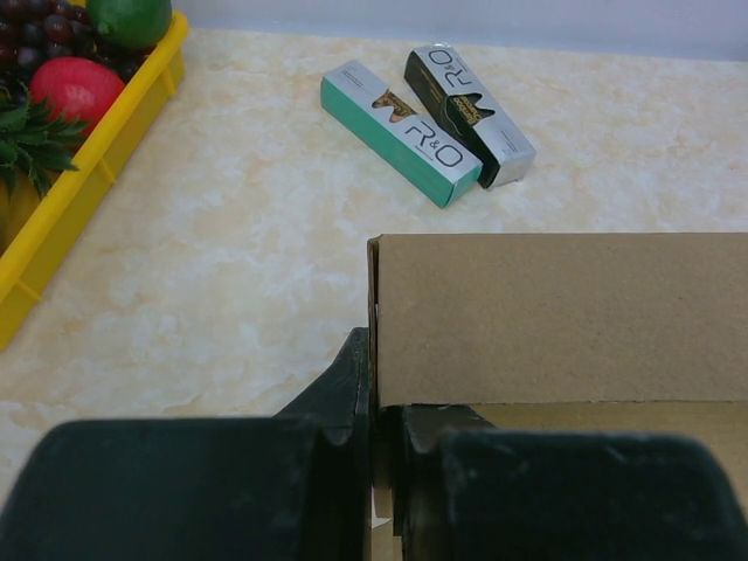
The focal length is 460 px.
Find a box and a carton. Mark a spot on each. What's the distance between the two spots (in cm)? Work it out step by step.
Box: pixel (357, 98), depth: about 46.6 cm
Carton: pixel (593, 332), depth: about 9.5 cm
Gap in the image plane: about 20.9 cm
Depth gap = 46.6 - 9.5 = 37.1 cm
Total distance = sqrt(gap in the image plane^2 + depth gap^2) = sqrt(20.9^2 + 37.1^2) = 42.6 cm
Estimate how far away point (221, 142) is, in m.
0.470
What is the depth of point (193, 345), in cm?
37.0
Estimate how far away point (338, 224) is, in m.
0.440
